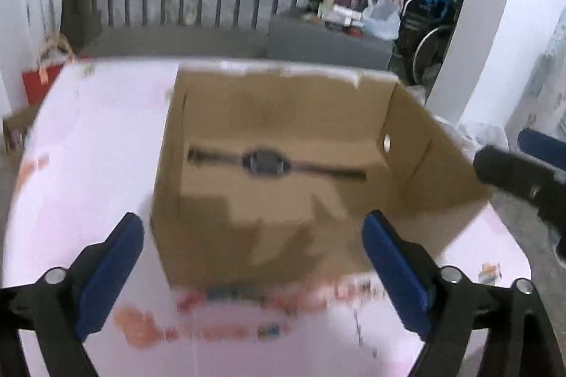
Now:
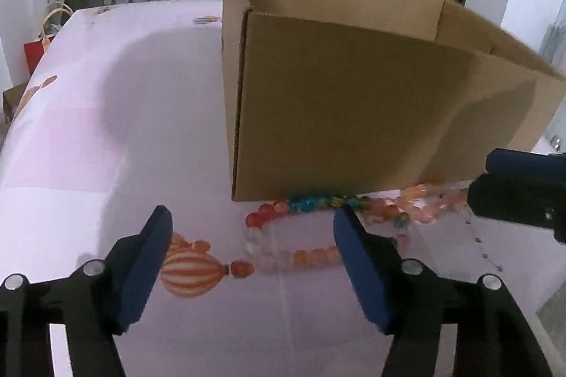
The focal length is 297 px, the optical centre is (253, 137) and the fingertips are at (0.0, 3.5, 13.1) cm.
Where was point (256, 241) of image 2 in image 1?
[184, 318]
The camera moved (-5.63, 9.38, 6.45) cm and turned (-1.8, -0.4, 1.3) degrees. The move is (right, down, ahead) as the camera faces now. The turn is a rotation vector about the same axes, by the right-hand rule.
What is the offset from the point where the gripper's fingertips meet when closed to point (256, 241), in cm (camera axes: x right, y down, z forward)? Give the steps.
Same point in image 1: (184, 318)
Lens distortion: too large to triangulate
Depth ≈ 15.6 cm
Right of the camera ≈ 0.2 cm
Down from the camera ≈ 5.7 cm
Offset = (right, down, depth) − fingertips = (0.2, 5.7, 15.6) − (0.0, 3.5, 13.1) = (0.2, 2.2, 2.5) cm
Between the fingers? no
